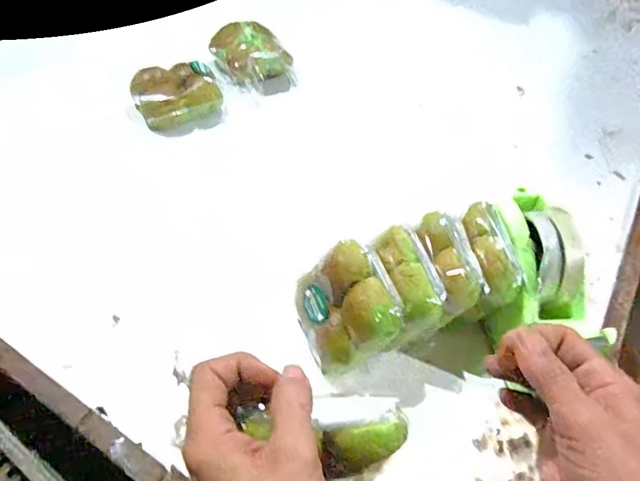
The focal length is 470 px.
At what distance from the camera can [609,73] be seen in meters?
0.800

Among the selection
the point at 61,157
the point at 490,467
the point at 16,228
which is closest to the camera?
the point at 490,467

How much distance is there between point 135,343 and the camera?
45.6 centimetres

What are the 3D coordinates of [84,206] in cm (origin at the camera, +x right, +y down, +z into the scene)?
(-29.0, -4.2, 58.0)

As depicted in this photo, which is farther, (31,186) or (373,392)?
(31,186)

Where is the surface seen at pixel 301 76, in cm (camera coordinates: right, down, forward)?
(-2.9, -25.1, 72.4)

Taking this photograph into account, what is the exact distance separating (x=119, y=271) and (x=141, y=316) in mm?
73

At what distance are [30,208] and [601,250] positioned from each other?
0.691 metres

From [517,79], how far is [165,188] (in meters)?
0.583

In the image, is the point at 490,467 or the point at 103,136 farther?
the point at 103,136

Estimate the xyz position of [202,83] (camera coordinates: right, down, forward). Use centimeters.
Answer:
(-16.1, -21.4, 64.6)

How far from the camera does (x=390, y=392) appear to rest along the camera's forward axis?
44.8 centimetres

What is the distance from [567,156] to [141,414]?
2.116ft

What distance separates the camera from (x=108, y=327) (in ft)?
1.517

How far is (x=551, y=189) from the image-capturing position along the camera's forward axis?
0.642 m

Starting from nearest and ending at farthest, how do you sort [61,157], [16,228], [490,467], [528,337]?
[528,337]
[490,467]
[16,228]
[61,157]

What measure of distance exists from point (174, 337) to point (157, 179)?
24.0 cm

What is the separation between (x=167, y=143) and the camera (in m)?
0.643

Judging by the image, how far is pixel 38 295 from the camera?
483 millimetres

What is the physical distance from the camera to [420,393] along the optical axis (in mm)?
454

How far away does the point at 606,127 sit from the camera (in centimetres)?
71.1

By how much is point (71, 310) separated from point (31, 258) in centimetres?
9.7
